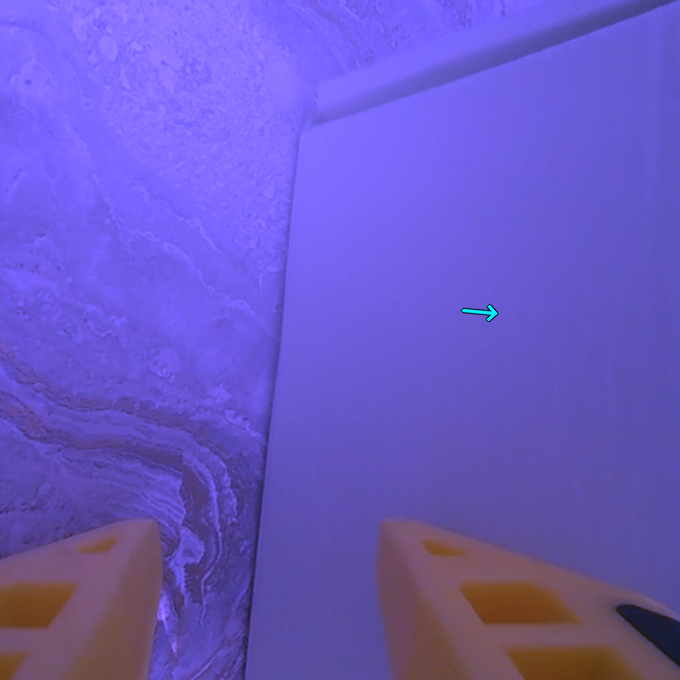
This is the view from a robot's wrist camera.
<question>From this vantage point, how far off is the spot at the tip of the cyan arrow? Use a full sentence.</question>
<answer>From the look of it, the spot at the tip of the cyan arrow is 3.8 inches from the camera.</answer>
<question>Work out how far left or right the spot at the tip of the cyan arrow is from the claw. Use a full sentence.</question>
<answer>For the fingers to line up with the spot at the tip of the cyan arrow, the hand should shift 1.5 inches right.</answer>
